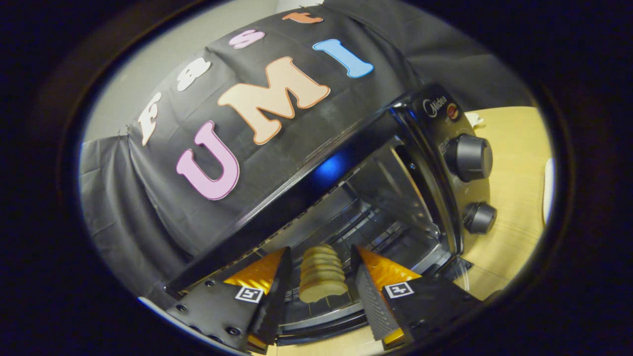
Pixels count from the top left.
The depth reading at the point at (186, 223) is 560 mm.
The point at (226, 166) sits 538 mm from the camera.
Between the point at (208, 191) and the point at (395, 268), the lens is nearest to the point at (395, 268).
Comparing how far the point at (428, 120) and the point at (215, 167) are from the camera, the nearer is the point at (428, 120).
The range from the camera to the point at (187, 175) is 529 mm.
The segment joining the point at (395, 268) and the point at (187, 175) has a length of 781 mm.
